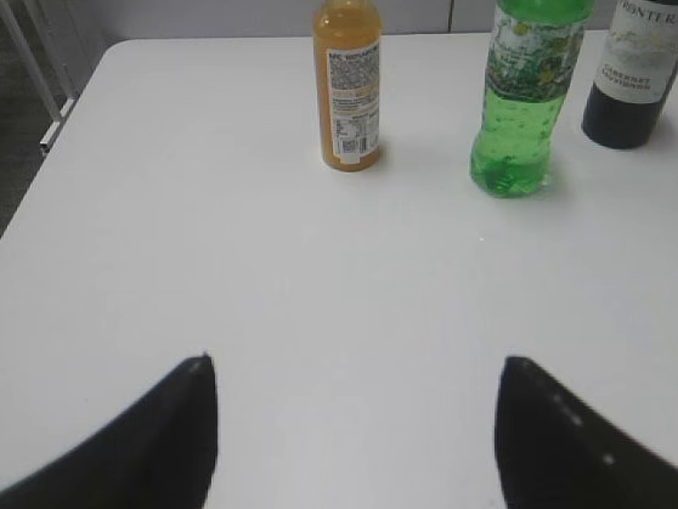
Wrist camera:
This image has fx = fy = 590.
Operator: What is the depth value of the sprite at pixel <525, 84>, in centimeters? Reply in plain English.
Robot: Close to 40.6cm.
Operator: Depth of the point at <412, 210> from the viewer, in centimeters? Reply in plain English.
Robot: 48.8cm or so.
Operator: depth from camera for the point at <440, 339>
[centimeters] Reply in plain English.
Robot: Estimated at 40.3cm.
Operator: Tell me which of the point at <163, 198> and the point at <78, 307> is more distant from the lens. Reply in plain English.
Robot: The point at <163, 198> is deeper.
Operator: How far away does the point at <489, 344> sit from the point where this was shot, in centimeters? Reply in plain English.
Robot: I'd estimate 40.0cm.
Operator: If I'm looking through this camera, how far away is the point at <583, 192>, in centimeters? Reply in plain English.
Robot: The depth is 49.5cm.
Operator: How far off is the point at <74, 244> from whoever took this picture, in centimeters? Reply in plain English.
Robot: Around 46.7cm.
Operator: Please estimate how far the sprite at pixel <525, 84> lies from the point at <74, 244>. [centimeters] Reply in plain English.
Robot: About 35.5cm.
